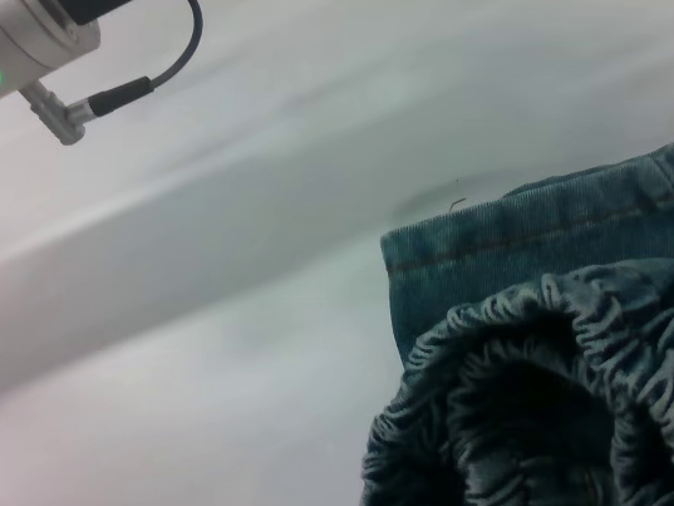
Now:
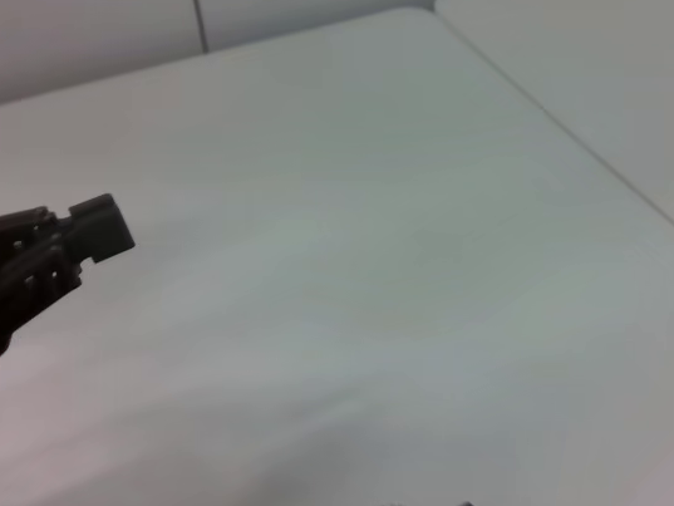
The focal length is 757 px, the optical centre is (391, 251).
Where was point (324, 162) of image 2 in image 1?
out of view
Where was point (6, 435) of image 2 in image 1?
[268, 31]
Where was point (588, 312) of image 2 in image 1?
out of view
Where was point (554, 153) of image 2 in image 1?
out of view
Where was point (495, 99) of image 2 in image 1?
out of view
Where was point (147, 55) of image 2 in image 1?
out of view
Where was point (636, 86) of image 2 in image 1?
out of view
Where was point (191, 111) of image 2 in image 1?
out of view
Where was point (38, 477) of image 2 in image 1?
[305, 67]
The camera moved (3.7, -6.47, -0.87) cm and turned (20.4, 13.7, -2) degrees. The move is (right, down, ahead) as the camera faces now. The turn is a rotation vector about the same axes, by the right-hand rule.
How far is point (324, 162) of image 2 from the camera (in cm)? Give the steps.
Same point in image 1: out of view, so can't triangulate
Estimated depth: about 50.0 cm
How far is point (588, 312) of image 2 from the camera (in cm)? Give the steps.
Same point in image 1: out of view, so can't triangulate
Estimated depth: about 40.8 cm
